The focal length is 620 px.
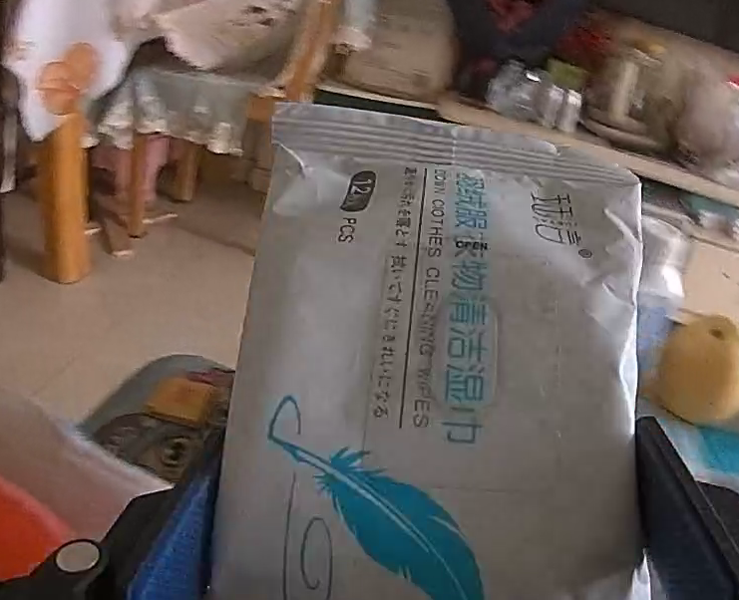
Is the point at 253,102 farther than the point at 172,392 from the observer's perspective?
Yes

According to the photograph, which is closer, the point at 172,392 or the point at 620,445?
the point at 620,445

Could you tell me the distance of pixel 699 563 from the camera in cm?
7.4

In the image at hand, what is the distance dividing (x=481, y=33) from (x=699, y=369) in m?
1.143

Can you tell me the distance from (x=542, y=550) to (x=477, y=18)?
139.8 centimetres

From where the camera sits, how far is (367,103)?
144.0 cm

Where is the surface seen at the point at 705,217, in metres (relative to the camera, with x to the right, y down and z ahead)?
(0.813, -0.196, 1.320)

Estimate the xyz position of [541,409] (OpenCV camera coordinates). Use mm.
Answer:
(31, 20, 107)

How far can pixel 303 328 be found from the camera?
118mm

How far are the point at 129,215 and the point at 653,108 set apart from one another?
1.346 m

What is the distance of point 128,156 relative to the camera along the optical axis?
4.768ft

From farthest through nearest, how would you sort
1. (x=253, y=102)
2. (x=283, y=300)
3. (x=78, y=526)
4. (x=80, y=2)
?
(x=253, y=102)
(x=80, y=2)
(x=78, y=526)
(x=283, y=300)

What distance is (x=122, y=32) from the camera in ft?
3.386

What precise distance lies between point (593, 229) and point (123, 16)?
3.706 ft

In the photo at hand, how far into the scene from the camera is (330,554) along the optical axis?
96 millimetres

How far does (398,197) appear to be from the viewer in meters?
0.137

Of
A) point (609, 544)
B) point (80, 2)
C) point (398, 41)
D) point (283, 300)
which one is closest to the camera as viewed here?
point (609, 544)

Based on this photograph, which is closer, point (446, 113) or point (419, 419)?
point (419, 419)

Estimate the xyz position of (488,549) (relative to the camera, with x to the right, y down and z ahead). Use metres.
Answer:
(0.019, 0.042, 0.095)

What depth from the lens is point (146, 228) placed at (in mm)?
1544

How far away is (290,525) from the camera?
3.87 inches

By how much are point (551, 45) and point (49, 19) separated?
1.133m
